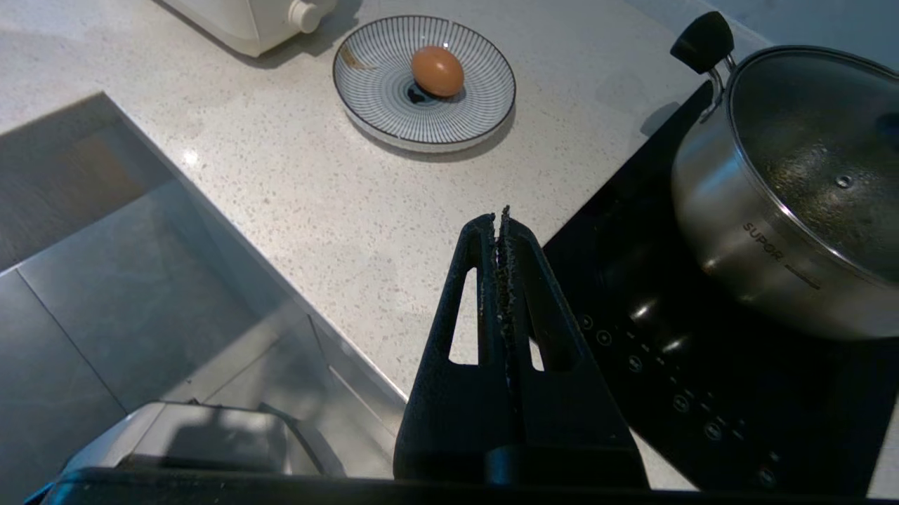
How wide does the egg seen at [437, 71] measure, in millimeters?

Approximately 57 mm.

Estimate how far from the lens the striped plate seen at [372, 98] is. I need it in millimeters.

It's 449 mm away.

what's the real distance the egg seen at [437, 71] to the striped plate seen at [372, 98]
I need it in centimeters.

That's roughly 6.9 cm.

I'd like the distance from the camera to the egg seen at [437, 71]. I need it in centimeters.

About 43.7 cm.

